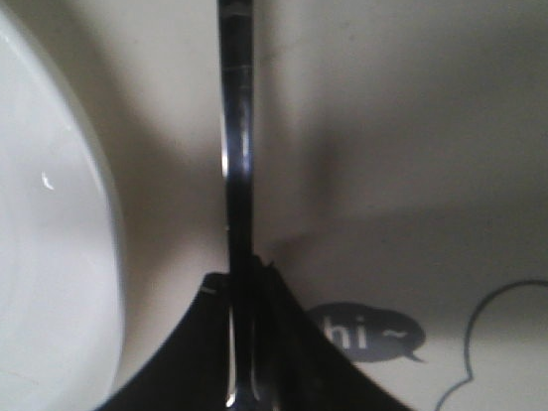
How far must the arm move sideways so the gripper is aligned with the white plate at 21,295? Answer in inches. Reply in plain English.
2.6 in to the left or so.

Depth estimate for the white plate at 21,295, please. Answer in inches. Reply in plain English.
The camera is 5.7 in from the white plate at 21,295.

